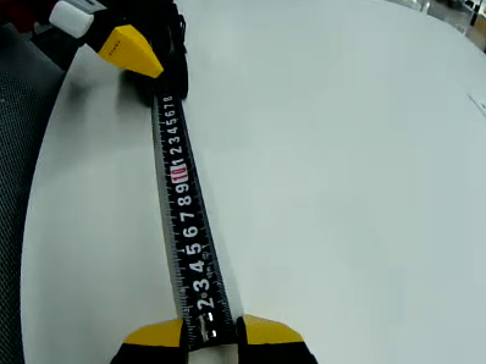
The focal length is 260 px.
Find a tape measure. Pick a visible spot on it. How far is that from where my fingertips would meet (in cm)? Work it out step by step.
Where the fingertips would meet: at (223, 315), depth ≈ 12.5 cm
Tape measure: at (195, 274), depth ≈ 12.7 cm
Forward = object depth - fingertip depth = 12.7 - 12.5 = 0.2 cm
Right of the fingertips ≈ -1.4 cm
Down from the fingertips ≈ -2.3 cm
Distance = √(forward² + right² + down²) = √(0.2² + (-1.4)² + (-2.3)²) = 2.7 cm
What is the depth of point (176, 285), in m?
0.139
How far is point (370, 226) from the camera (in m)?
0.149
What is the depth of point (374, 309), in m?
0.123
